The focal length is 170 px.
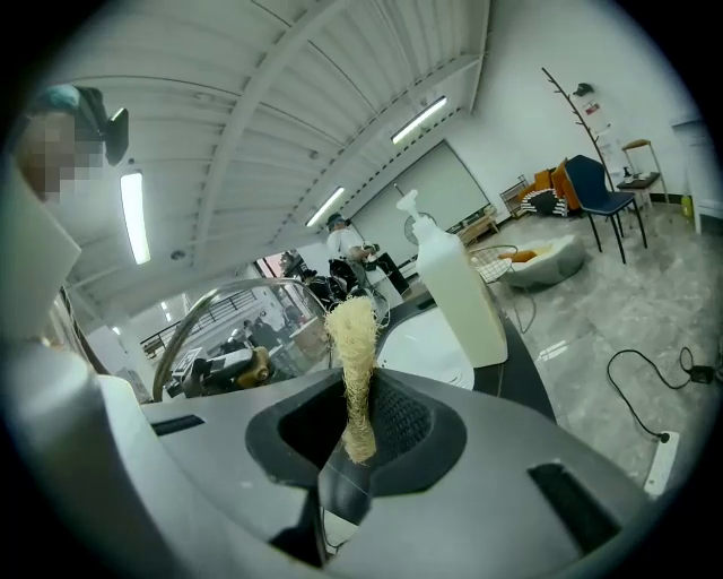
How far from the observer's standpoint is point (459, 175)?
3.48 m

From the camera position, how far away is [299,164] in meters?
2.34

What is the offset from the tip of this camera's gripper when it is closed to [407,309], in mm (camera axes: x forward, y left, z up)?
(660, -224, -61)

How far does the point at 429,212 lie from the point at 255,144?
414.4 centimetres

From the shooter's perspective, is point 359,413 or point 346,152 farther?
point 346,152

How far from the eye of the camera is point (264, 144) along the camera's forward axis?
159.1cm

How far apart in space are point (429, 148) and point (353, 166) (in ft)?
6.88

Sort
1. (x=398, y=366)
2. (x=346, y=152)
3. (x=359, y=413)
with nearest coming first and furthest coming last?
(x=359, y=413)
(x=398, y=366)
(x=346, y=152)

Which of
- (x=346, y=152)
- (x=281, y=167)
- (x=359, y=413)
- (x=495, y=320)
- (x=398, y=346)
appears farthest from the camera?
(x=346, y=152)

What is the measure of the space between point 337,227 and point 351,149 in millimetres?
1979

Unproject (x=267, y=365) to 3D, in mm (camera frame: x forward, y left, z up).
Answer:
(243, 152, -133)

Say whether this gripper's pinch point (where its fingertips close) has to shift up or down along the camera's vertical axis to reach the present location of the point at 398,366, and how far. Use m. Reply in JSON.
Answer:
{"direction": "down", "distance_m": 0.182}

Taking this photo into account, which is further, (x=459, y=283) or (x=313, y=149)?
(x=313, y=149)

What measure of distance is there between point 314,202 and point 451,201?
3396 mm

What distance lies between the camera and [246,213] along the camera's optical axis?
2.54m

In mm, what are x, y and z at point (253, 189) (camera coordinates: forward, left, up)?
(2184, 1645, 1468)

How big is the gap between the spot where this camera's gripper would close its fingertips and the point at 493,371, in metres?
0.27

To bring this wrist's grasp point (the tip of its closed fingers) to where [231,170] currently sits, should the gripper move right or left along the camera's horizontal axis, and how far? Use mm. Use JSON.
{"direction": "left", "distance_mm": 1613}

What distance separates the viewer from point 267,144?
1611 mm

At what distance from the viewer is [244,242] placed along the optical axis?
10.746 feet

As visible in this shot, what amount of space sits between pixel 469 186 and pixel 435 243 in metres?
4.80

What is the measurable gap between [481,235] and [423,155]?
8.247ft

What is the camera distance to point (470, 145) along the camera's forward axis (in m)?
2.95

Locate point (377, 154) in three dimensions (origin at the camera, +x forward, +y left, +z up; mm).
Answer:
(3316, -402, 2954)

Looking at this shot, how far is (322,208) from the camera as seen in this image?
355.8 cm

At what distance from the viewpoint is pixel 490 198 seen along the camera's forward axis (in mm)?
3269

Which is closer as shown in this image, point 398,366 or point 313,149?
point 398,366
